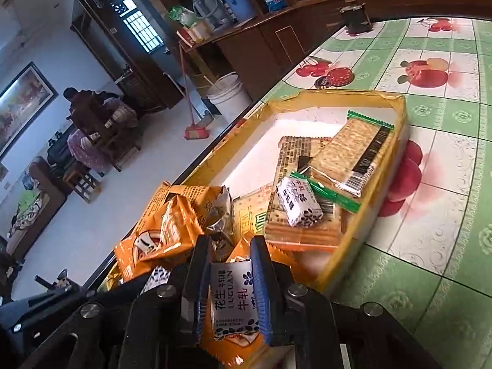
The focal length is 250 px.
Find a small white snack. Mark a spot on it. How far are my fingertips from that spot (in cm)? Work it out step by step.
Where the fingertips would meet: at (230, 247), depth ≈ 12.9 cm
Small white snack: at (302, 209), depth ≈ 14.8 cm
Ahead = object depth - fingertip depth = 14.8 - 12.9 = 1.9 cm
Right of the fingertips ≈ 4.4 cm
Down from the fingertips ≈ -1.8 cm
Straight-line distance = √(ahead² + right² + down²) = √(1.9² + 4.4² + (-1.8)²) = 5.1 cm
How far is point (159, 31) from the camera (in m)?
1.984
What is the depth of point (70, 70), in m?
3.844
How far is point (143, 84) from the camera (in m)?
3.575
